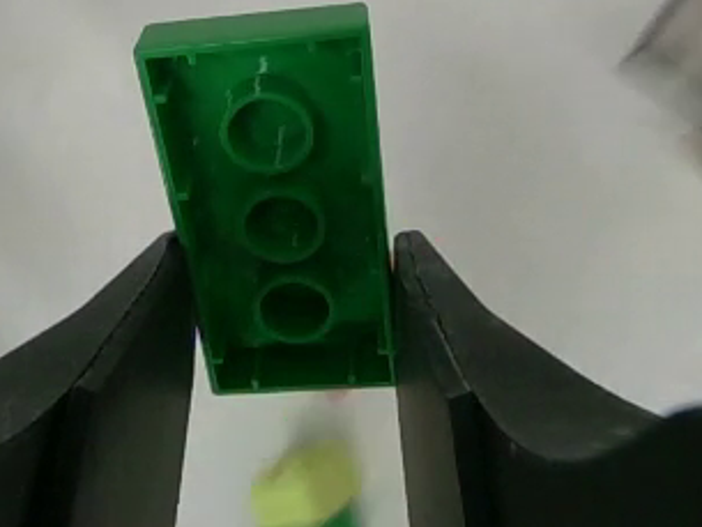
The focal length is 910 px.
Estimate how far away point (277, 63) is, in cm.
12.9
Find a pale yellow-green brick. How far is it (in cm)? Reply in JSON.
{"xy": [311, 484], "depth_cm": 34.7}
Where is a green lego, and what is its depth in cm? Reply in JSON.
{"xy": [261, 102], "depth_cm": 13.1}
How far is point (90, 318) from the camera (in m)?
0.104
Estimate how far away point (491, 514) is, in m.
0.061
